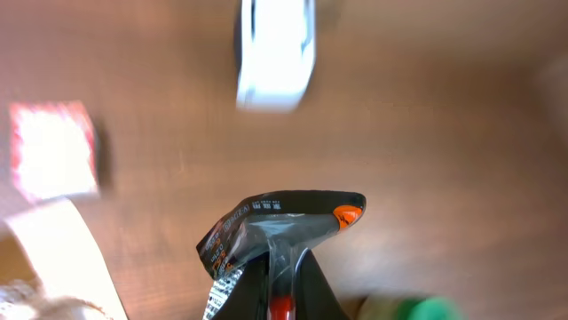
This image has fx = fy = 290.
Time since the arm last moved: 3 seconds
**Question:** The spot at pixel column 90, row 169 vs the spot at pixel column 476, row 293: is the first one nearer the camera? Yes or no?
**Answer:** yes

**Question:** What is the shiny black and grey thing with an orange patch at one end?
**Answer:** It looks like a crinkled plastic packet or wrapper.

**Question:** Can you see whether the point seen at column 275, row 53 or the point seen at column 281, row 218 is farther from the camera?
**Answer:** point seen at column 275, row 53

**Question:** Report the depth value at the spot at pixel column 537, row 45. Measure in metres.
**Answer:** 0.656

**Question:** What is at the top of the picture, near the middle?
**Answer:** It is a blurry white object with a dark edge on its left side.

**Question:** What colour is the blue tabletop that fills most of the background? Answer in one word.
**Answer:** Brown.

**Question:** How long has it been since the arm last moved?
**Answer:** 3 seconds

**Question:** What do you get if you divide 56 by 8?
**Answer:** Dividing 56 by 8 gives 7.

